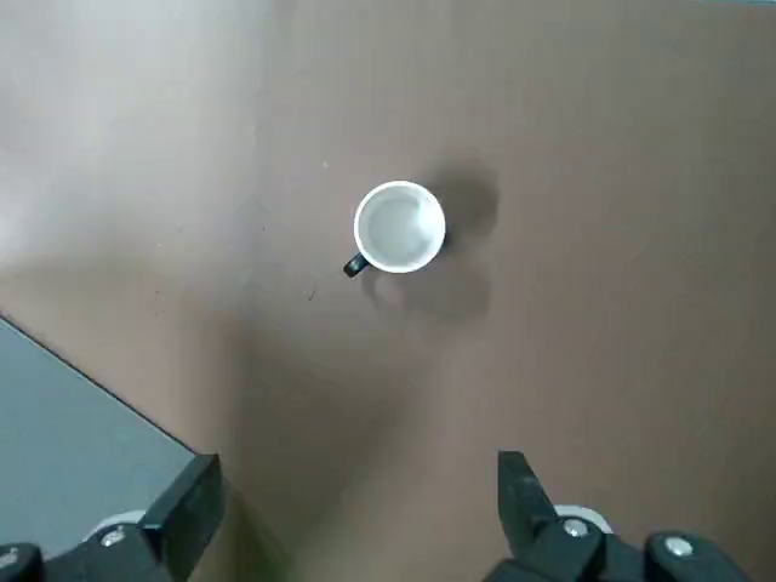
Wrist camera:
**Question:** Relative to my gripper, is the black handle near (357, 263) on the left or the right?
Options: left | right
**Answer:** left

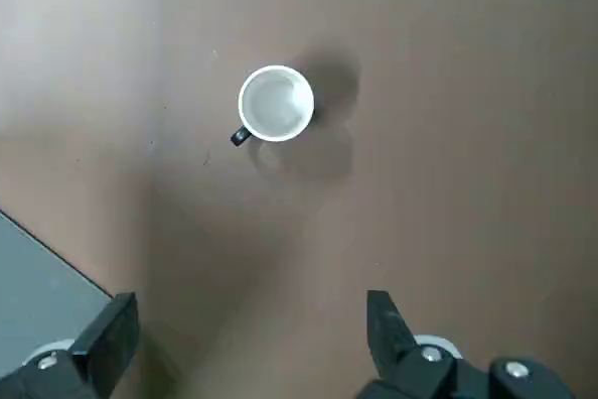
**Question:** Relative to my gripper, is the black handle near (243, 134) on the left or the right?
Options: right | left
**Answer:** left

